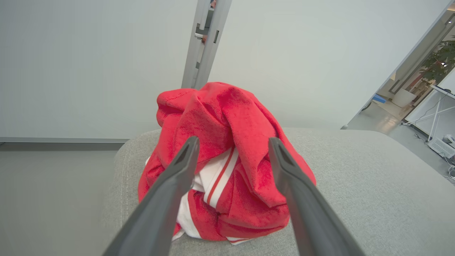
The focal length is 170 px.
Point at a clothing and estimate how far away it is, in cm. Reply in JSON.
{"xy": [233, 210], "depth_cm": 16.8}
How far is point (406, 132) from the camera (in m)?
2.585
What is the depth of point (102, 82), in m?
0.485
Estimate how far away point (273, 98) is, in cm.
74.1
